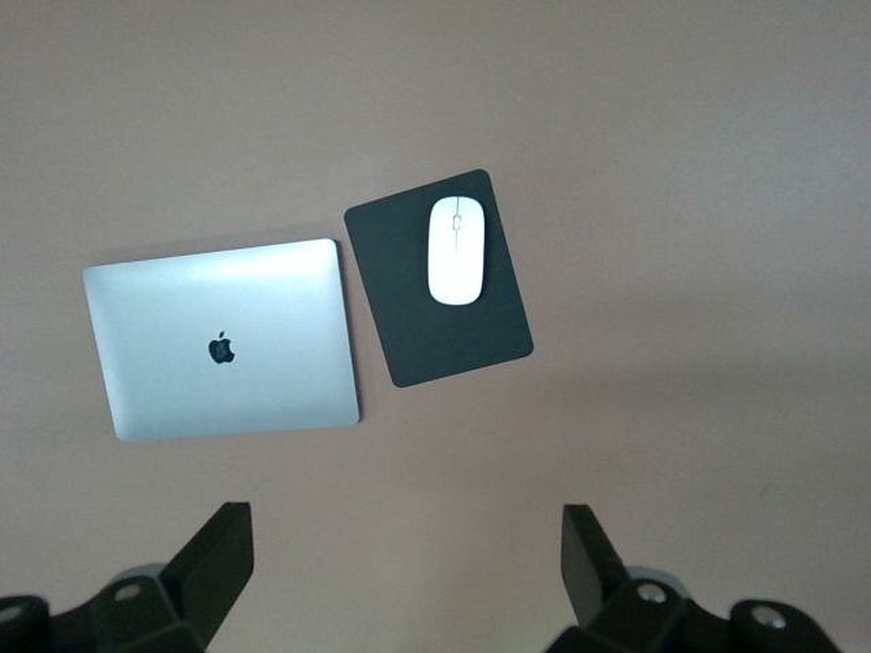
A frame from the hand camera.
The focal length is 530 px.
Prompt: Which gripper-frame move puts the fingers right at the white mouse at (x=455, y=259), in centimetres? Reply in plain English.
Response: 3 cm right, 10 cm up and 40 cm forward, gripper frame.

